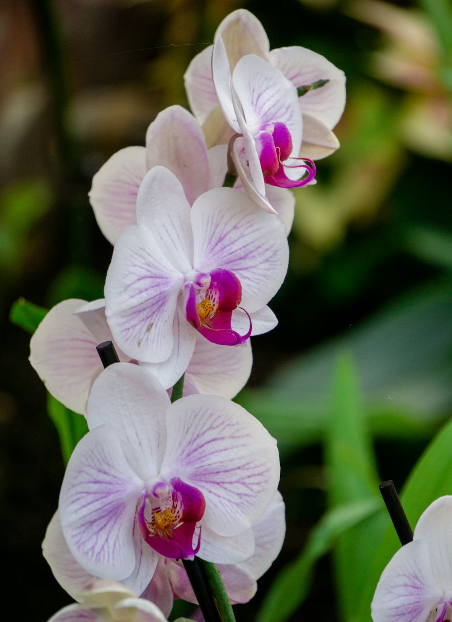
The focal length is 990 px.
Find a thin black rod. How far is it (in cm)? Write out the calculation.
Pixel: (396, 511)
Opposite edges: (384, 481), (408, 542)
Apparent size = √((408 - 384)² + (542 - 481)²) = 66 px
Physical size ≈ 2.6 cm
Distance = focal length × physical size / apparent size = 990 × 2.6 / 66 = 39.0 cm
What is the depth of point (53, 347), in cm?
43.1
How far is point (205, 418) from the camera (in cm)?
38.5
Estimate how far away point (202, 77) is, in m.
0.46
